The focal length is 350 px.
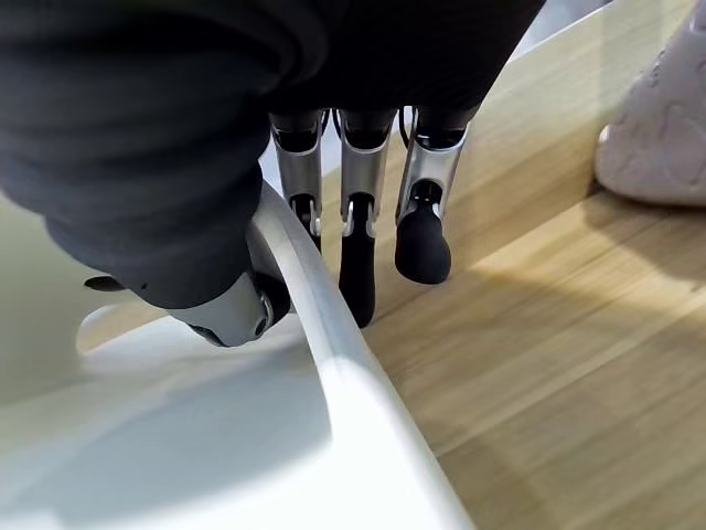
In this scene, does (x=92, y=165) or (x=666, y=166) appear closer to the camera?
(x=92, y=165)

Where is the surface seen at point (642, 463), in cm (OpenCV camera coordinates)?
(10.4, 6.2, 11.7)

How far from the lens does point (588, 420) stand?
130 millimetres

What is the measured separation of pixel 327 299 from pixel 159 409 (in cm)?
10.4

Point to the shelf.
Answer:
(551, 332)

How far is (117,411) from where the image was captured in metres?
0.138

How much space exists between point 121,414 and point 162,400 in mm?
16

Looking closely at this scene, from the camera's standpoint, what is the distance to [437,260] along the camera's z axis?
0.389 ft

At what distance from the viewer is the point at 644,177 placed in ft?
0.524

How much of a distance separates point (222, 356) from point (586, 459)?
144 millimetres

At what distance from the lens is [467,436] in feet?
0.464

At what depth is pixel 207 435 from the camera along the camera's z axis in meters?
0.129

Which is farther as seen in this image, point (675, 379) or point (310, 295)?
point (675, 379)

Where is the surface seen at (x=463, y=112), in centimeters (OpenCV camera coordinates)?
(3.3, -4.4, 9.1)

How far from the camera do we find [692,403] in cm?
12.1

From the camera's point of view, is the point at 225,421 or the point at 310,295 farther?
the point at 225,421

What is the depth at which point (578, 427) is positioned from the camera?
0.130 metres
